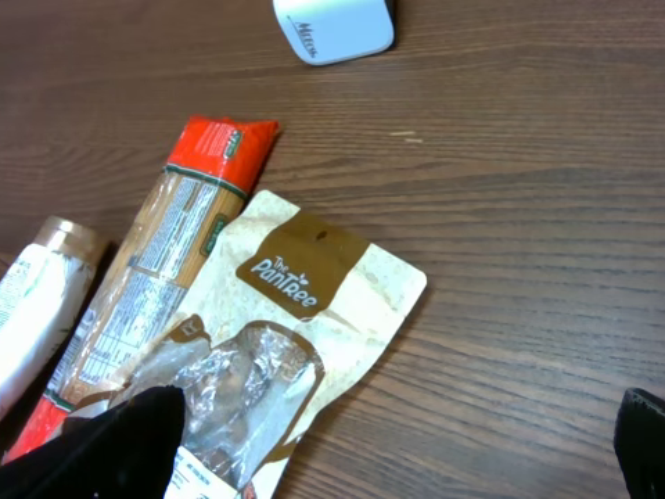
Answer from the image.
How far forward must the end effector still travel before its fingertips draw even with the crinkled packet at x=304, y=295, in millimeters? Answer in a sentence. Moving straight along its axis, the tool tip reaches the level of the crinkled packet at x=304, y=295 after 168 millimeters.
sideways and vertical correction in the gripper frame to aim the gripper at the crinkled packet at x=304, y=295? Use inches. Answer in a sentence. Aligning the claw with the crinkled packet at x=304, y=295 in gripper coordinates takes 2 inches to the left and 3 inches down.
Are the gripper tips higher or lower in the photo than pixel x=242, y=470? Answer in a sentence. The gripper tips are higher in the photo.
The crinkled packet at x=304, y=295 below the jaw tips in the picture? No.
